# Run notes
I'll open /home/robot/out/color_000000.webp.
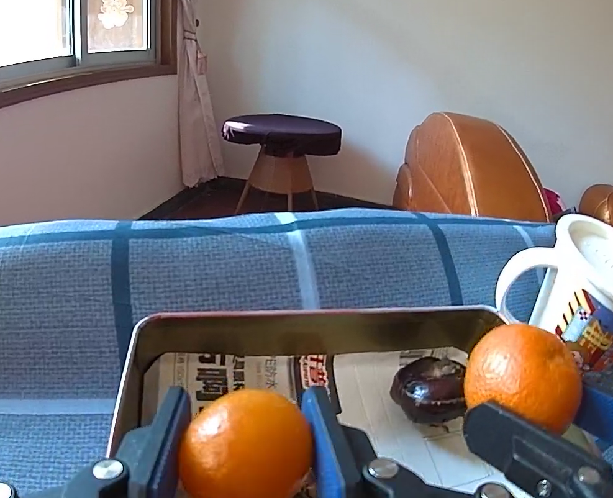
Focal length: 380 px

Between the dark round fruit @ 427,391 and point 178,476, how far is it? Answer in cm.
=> approximately 12.9 cm
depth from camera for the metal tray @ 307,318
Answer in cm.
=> approximately 18.3 cm
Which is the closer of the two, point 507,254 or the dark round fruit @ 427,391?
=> the dark round fruit @ 427,391
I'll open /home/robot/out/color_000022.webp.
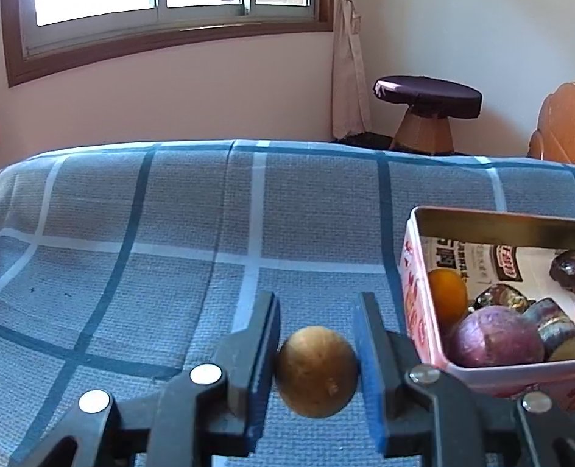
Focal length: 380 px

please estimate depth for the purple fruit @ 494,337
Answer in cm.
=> approximately 15.3 cm
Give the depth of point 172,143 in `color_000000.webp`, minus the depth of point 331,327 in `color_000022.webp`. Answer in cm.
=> 184.5 cm
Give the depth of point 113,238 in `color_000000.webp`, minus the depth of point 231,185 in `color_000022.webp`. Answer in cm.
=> -10.5 cm
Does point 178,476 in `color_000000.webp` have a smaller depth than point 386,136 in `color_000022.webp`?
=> yes
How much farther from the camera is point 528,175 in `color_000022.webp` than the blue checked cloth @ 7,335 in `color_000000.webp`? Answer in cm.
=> 13.1 cm
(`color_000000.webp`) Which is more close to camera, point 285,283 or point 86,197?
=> point 285,283
